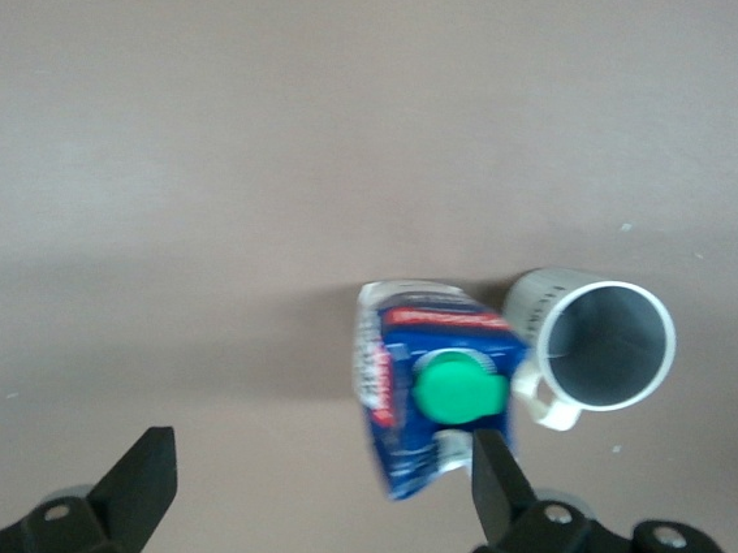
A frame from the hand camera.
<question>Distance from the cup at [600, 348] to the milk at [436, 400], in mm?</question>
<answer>222</answer>
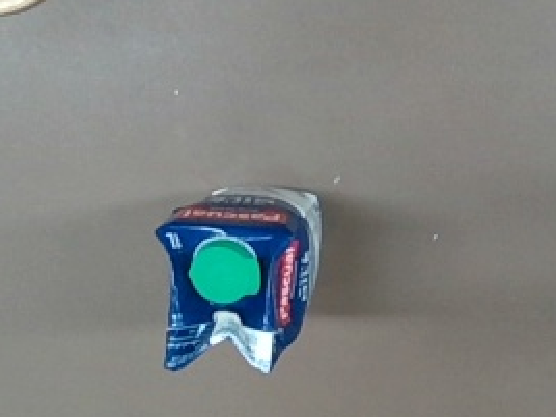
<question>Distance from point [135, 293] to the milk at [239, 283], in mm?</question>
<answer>226</answer>
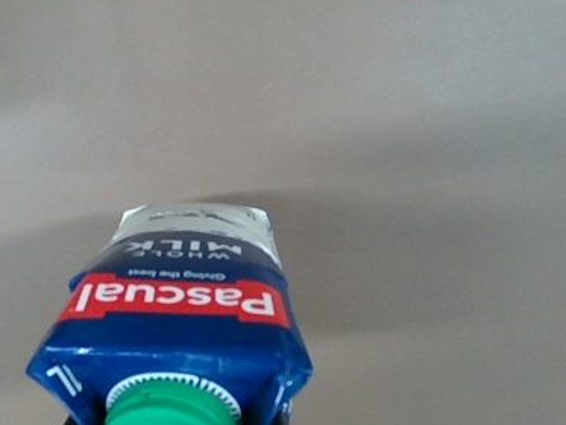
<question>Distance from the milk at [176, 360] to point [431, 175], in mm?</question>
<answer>312</answer>
